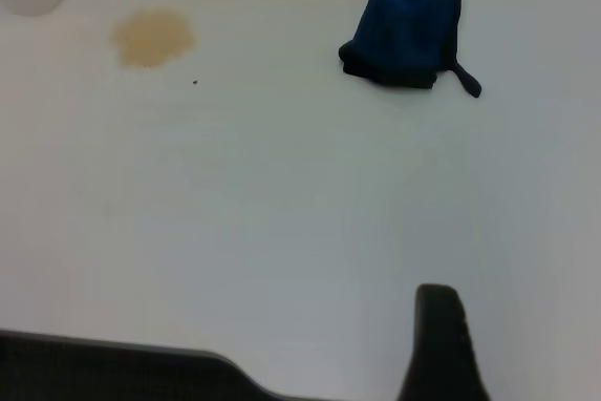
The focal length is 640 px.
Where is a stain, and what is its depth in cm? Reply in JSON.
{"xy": [154, 36], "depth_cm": 62.7}
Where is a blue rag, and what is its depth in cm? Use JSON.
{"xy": [404, 43], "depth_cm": 60.3}
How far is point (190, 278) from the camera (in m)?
0.50
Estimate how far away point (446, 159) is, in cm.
55.0
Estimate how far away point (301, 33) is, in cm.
62.7
